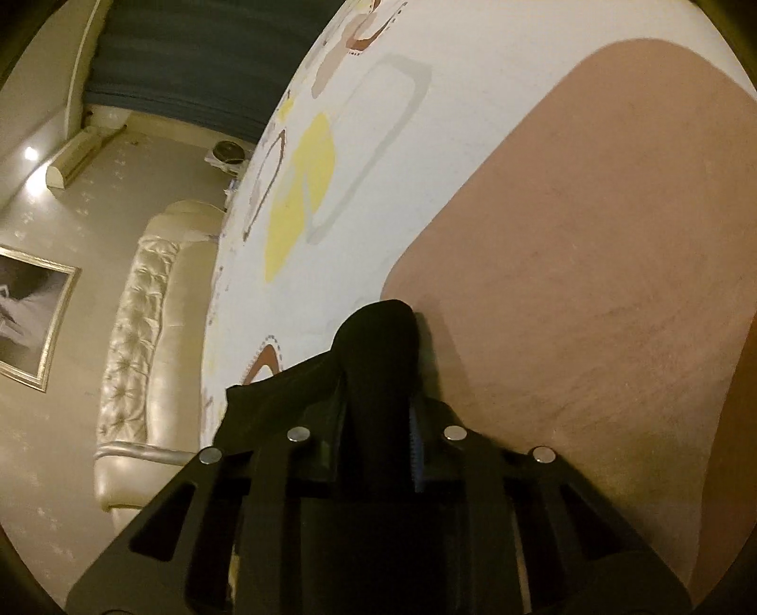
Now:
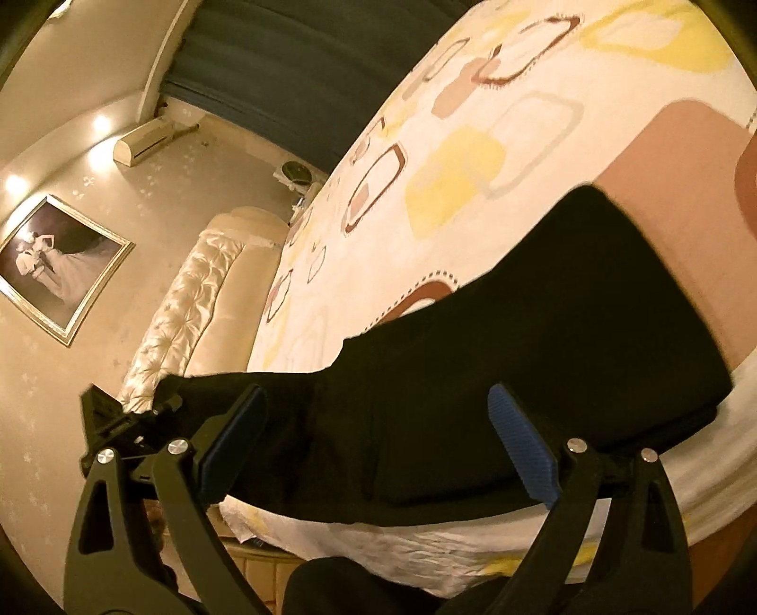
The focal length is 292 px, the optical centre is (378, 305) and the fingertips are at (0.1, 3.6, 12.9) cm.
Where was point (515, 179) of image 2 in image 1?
[332, 215]
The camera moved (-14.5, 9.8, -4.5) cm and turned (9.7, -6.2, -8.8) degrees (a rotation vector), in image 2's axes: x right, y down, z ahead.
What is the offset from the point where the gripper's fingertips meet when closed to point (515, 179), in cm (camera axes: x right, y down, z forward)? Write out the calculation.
In image 1: (332, 215)
Lens distortion: too large to triangulate
Estimated depth ≈ 25.8 cm
Right of the camera ≈ 14.2 cm
Down from the camera ≈ -13.1 cm
Offset = (right, down, depth) - fingertips = (14.2, -13.1, 25.8) - (0.1, 3.6, 12.9) = (14.1, -16.7, 12.9) cm
If I closed now, would that point be between the fingertips? no
